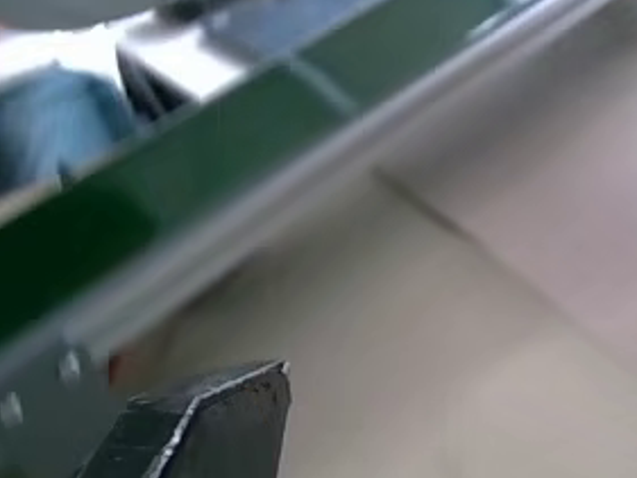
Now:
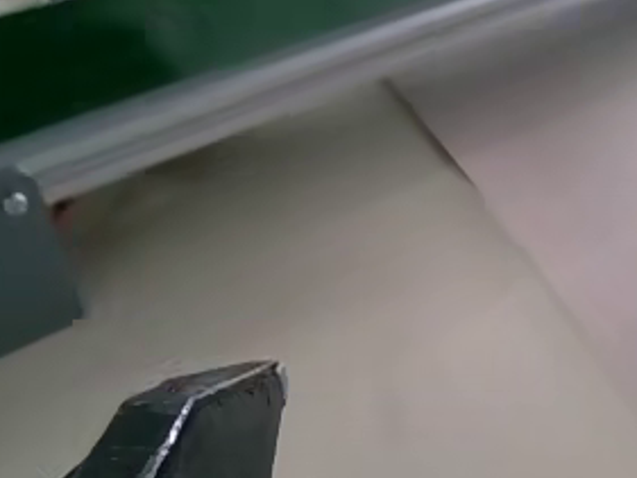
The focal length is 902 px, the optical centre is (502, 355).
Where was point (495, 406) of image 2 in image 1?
[548, 440]
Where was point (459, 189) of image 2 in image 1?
[466, 250]
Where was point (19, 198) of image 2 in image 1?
[70, 358]
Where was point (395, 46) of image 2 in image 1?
[373, 135]
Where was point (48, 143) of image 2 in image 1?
[86, 308]
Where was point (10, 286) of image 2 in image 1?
[83, 444]
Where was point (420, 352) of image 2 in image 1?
[466, 408]
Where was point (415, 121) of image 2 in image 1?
[412, 197]
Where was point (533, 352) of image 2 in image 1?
[572, 381]
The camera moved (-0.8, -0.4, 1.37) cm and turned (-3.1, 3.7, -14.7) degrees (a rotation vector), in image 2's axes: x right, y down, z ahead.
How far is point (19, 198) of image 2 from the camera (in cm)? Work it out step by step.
Match in image 1: (70, 358)
Lens distortion: too large to triangulate
Depth by eye ≈ 28.1 cm
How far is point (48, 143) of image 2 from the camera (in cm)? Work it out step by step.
Match in image 1: (86, 308)
Lens distortion: small
With the camera's turn undone = (86, 308) rotated by (3.1, -3.7, 14.7) degrees = (43, 141)
Disparity in x = 43 − 48 = -5 px, too small to triangulate
Depth by eye ≈ 28.4 cm
